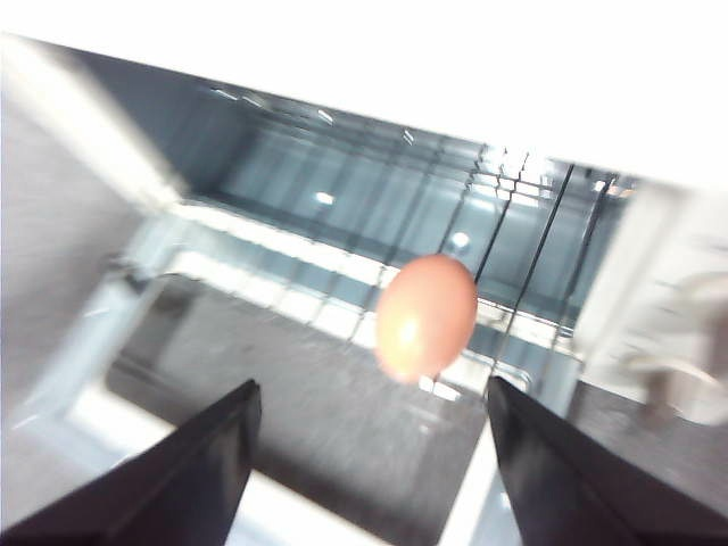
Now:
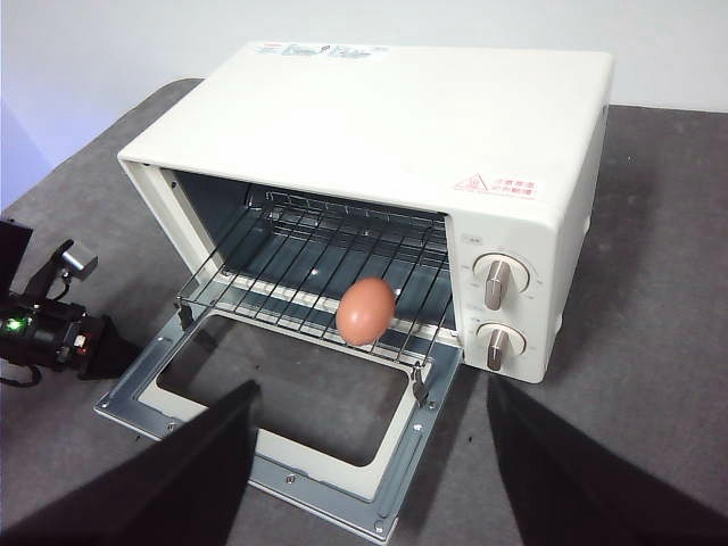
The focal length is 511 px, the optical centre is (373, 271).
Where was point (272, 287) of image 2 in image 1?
[263, 227]
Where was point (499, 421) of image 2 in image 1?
on the gripper
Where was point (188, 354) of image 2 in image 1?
[149, 323]
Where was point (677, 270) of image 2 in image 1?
out of view
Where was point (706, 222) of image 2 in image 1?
out of view
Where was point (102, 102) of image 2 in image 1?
out of view
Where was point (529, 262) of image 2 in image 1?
out of view
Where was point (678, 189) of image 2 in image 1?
out of view
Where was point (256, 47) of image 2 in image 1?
out of view
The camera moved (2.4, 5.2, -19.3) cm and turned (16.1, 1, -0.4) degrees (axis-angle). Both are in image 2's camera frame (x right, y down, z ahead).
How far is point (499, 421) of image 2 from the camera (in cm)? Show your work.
In image 1: it moves with the camera, so can't triangulate
Estimated depth ≈ 10.8 cm
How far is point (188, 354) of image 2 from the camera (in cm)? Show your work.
In image 1: (149, 323)
Lens distortion: small
With the camera's turn undone = (149, 323) rotated by (-16.1, -1, 0.4) degrees = (121, 476)
Parallax in y = 476 - 354 = 122 px
Pixels from centre = 476 - 271 = 205 px
Depth = (focal length × move down - pixels from centre × move ahead) / parallax = (511 × 5.2 - 205 × (-19.3)) / 122 = (2657.2 - (-3956.5)) / 122 = 6613.7 / 122 = 54.2 cm
